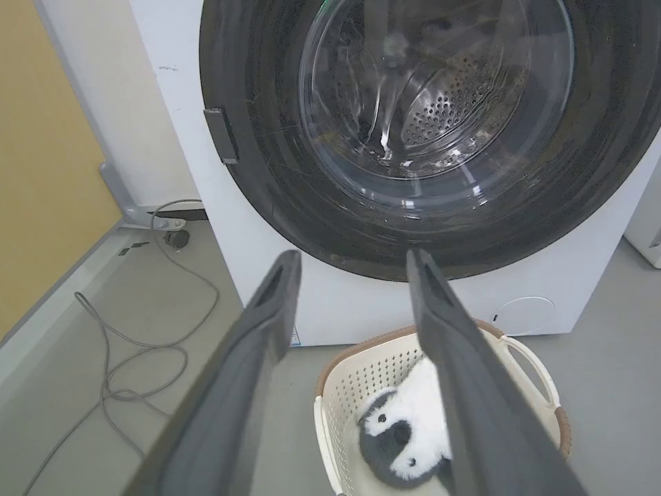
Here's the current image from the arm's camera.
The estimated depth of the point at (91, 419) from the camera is 66.0 cm.
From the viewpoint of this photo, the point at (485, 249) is 44.4 cm away.
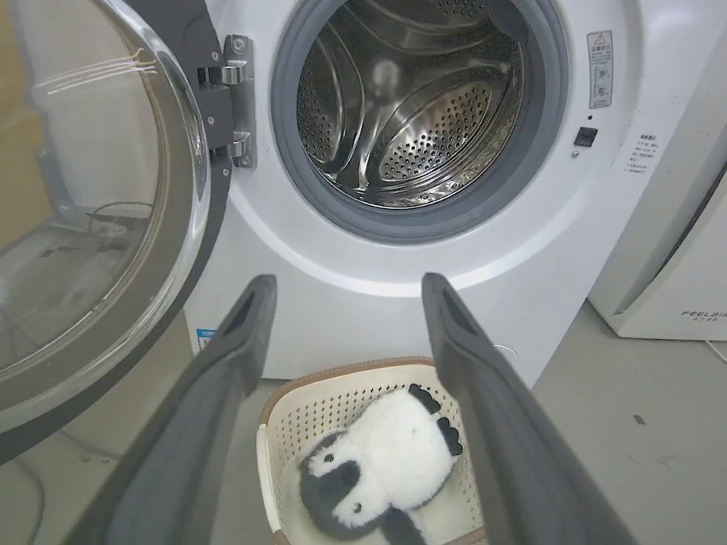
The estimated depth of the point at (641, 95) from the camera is 39.7 cm.
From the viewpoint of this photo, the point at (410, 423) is 49.9 cm away.
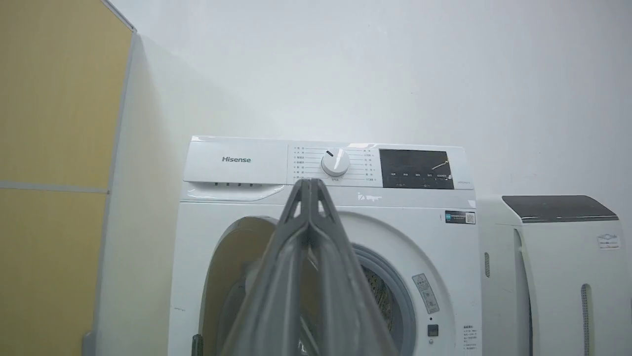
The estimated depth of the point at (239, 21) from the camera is 102.6 cm.
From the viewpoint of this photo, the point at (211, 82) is 99.6 cm away.
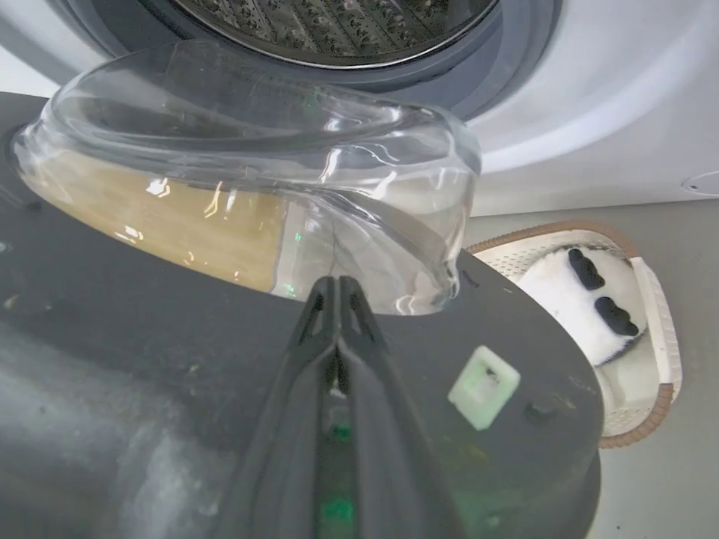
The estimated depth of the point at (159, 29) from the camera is 30.1 cm.
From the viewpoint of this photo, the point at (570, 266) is 44.6 cm away.
